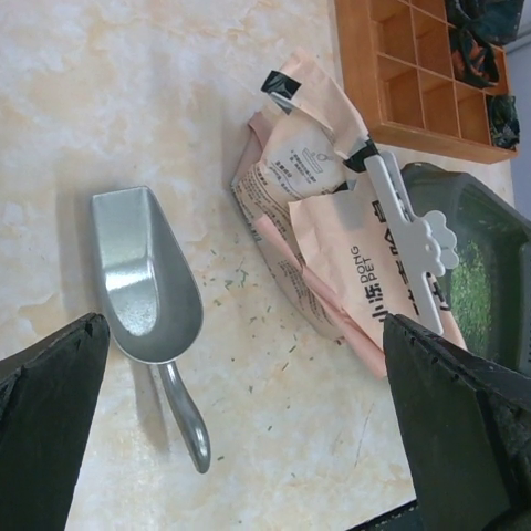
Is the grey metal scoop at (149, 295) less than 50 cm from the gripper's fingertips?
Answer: Yes.
